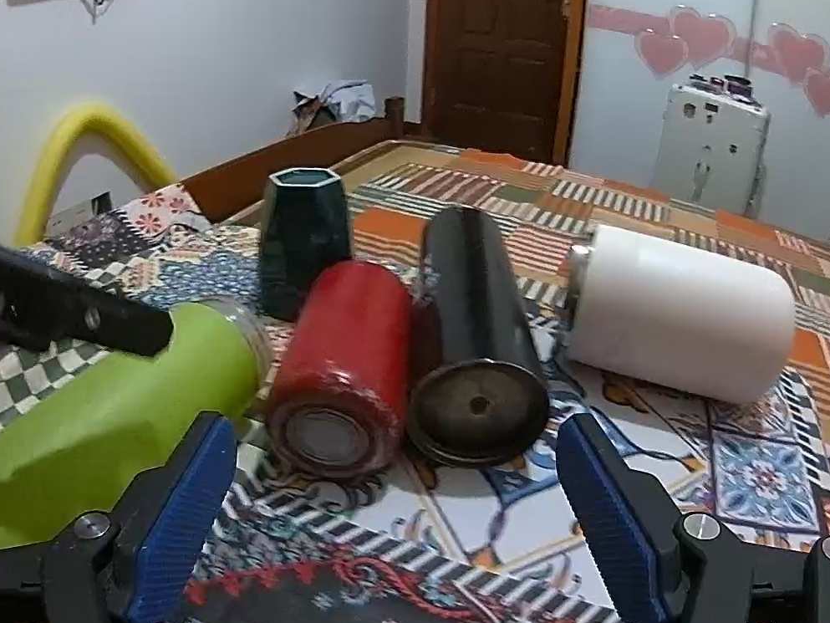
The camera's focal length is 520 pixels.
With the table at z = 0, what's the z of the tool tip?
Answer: The drop is 90 millimetres.
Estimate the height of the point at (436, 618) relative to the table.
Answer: It's 0 millimetres up.
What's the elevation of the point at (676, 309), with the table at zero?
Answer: It's 63 millimetres up.
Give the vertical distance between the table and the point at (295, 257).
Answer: Its height is 42 millimetres.
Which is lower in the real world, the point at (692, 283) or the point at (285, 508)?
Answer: It's the point at (285, 508).
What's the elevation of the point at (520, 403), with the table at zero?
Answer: It's 35 millimetres up.
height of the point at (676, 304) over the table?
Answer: Its height is 65 millimetres.
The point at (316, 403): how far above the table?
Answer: It's 48 millimetres up.
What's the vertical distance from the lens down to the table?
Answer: It's 184 millimetres up.
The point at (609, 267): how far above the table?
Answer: It's 74 millimetres up.
